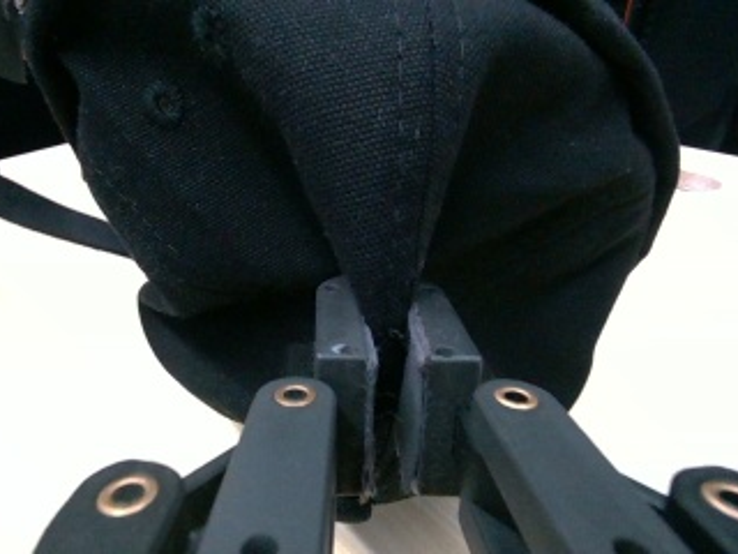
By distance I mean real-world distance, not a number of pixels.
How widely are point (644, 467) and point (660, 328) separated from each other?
0.09 m

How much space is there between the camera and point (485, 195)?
106 mm

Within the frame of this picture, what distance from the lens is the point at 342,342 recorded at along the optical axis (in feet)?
0.26

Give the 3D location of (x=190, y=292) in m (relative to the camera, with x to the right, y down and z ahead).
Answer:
(-0.043, 0.004, 0.117)

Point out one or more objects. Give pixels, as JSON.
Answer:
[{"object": "black strap", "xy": [47, 213]}]

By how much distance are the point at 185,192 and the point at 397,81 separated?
1.81 inches

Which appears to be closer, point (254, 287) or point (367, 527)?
point (254, 287)

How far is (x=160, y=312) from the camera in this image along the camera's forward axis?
140 mm

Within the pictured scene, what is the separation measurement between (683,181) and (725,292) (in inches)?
5.93

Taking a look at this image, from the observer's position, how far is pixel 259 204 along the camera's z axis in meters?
0.10

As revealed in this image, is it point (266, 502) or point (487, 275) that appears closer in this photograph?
point (266, 502)

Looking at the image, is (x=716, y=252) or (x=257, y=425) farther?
(x=716, y=252)

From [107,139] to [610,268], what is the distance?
5.07 inches

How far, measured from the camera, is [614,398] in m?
0.23

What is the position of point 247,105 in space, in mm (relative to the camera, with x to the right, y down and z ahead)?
(-22, -31, 89)

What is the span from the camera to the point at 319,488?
54 millimetres

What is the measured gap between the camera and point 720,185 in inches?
15.65

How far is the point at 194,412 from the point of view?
0.23m
